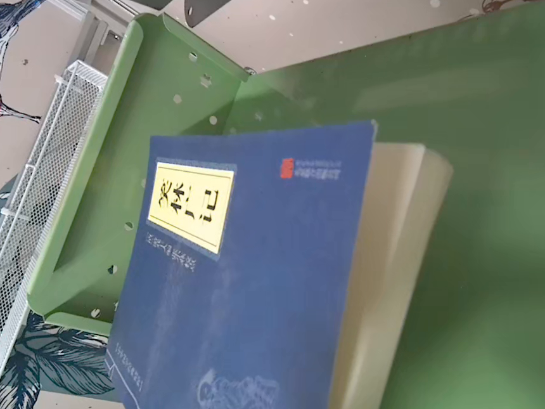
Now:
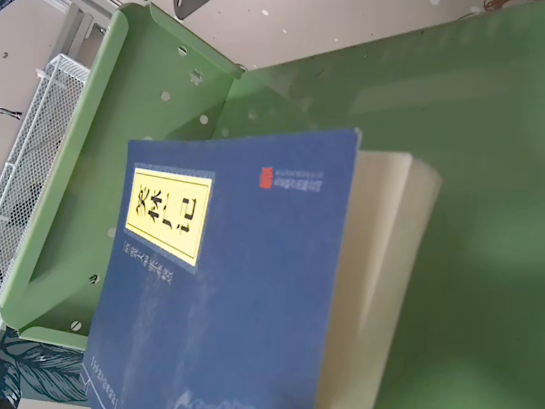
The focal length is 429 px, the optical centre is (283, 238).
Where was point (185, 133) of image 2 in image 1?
[196, 133]
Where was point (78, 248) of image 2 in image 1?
[97, 240]
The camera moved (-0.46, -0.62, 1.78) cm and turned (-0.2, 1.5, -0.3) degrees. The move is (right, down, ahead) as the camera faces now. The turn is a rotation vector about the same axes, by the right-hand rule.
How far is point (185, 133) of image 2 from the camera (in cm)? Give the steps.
Same point in image 1: (196, 133)
Lens distortion: small, but non-square pixels can throw off triangulation
Estimated depth ~ 29.4 cm
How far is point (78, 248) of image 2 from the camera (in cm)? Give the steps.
Same point in image 1: (97, 240)
Lens distortion: small
With the camera's turn undone = (97, 240) rotated by (0.2, -1.5, 0.3) degrees = (83, 238)
Disparity in y = 238 - 248 = -10 px
Pixels from centre = 238 - 238 = 0 px
Depth = (focal length * move down - pixels from centre * move ahead) / disparity = (429 * (-0.62) - 0 * 1.78) / (-10) = (-265.98 - 0) / (-10) = -265.98 / (-10) = 26.6 cm
